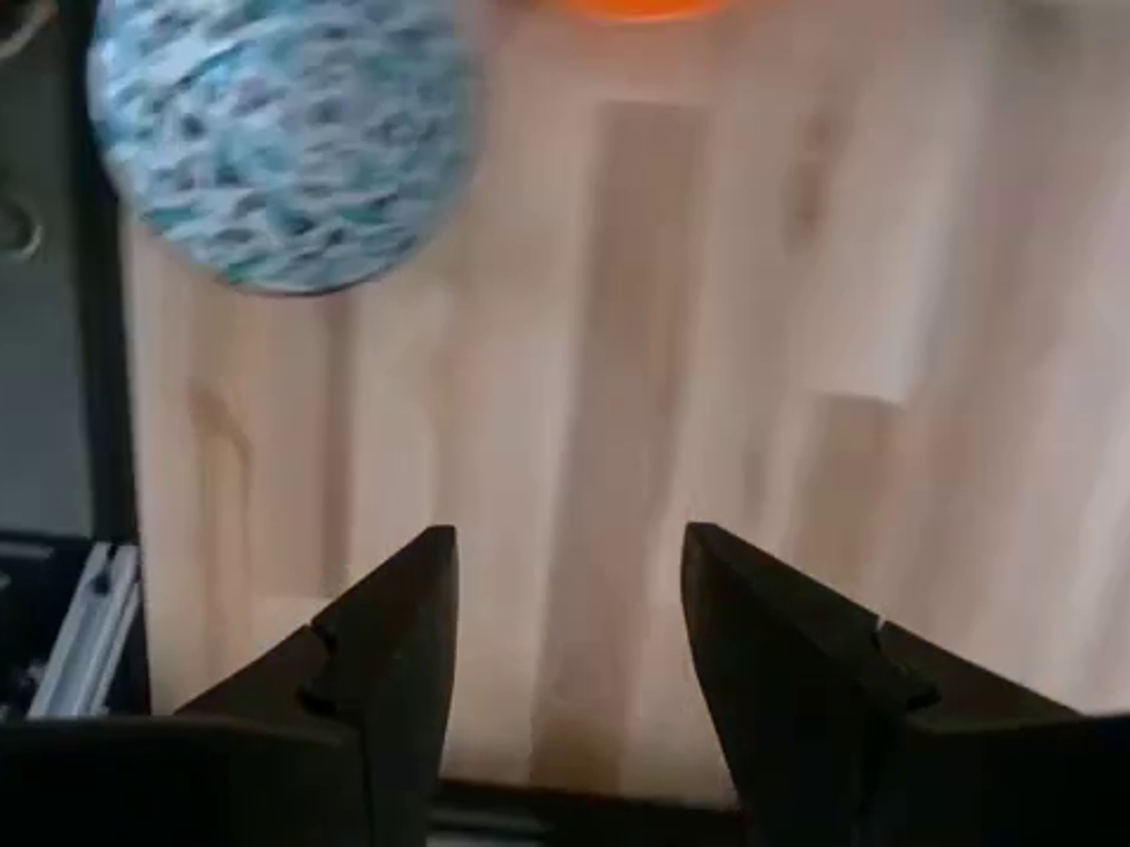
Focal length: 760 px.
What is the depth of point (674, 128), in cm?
28.3
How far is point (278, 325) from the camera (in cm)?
31.4
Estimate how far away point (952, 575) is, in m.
0.320
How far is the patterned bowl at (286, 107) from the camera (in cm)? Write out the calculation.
Actual size ≈ 12.0 cm
Opposite edges: (102, 147), (472, 147)
Size in the image = 472 - 102 = 370 px
Distance from the camera = focal length · actual size / size in the image = 760 · 12.0 / 370 = 24.6 cm
